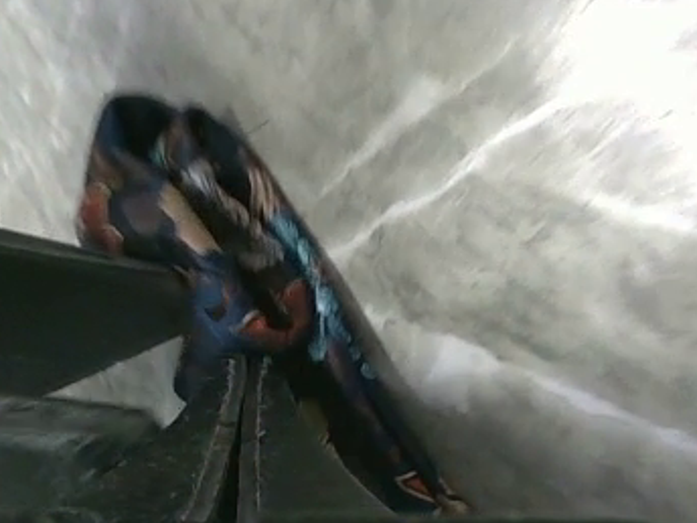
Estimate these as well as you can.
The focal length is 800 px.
Estimate the distance between the camera and point (x=191, y=37). I need it in centimetres. Roughly is fine.

around 17 centimetres

Are the camera and point (x=144, y=325) more than 8 centimetres apart? Return a boolean.

true

From this vantage point, how far off is point (x=649, y=197), in centimetres? Roughly is fine.

around 11 centimetres

So how far away from us is point (x=608, y=369) in this picture, in centimetres? Roughly is fine.

around 11 centimetres

How much extra distance from the camera does point (x=193, y=294) have compared with point (x=675, y=361), in centimetres? Roughly is fine.

around 4 centimetres

